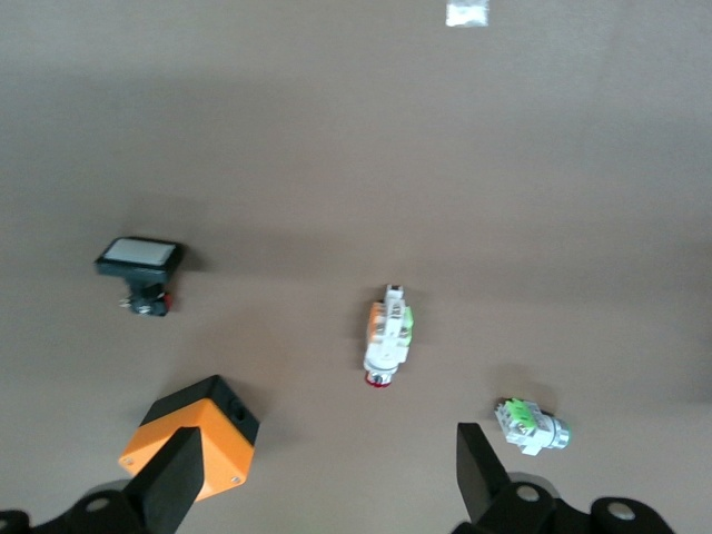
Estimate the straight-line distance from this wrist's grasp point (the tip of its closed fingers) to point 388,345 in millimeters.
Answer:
168

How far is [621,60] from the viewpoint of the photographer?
27.5 cm

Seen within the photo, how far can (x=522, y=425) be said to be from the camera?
372 millimetres

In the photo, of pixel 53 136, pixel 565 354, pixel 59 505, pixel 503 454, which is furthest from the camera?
pixel 59 505

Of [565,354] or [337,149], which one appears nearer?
[337,149]

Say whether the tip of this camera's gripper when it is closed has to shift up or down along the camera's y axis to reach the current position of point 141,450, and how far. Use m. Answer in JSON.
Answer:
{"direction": "down", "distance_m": 0.079}

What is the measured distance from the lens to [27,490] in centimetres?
44.9

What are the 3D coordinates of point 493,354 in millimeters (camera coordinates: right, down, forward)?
(117, 72, 377)

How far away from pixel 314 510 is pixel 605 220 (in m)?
0.41

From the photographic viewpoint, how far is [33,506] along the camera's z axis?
1.509 ft

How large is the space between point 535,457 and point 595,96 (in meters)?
0.34

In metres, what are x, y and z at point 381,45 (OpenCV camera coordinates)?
(0.013, -0.143, 0.270)

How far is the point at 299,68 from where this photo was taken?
275 millimetres

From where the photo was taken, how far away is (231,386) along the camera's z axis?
392mm

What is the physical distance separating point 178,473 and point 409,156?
240 millimetres

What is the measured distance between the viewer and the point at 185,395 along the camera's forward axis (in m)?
0.38

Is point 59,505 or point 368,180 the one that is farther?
point 59,505

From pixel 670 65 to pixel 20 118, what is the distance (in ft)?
1.41

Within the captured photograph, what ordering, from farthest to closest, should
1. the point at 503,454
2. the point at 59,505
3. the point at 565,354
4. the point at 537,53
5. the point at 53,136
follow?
the point at 59,505 → the point at 503,454 → the point at 565,354 → the point at 53,136 → the point at 537,53

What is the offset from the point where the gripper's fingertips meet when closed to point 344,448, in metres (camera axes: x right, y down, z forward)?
(-0.005, 0.114, 0.263)

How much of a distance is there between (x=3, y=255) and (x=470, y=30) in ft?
1.24

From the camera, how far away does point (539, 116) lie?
0.29m

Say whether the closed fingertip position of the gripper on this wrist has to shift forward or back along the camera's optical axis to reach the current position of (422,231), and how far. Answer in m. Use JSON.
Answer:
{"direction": "forward", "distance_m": 0.162}

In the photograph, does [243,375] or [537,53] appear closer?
[537,53]

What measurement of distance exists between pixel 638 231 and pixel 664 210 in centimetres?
2.3

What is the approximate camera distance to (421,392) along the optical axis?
0.40m

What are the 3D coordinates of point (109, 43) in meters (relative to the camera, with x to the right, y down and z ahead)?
(-0.157, -0.143, 0.269)
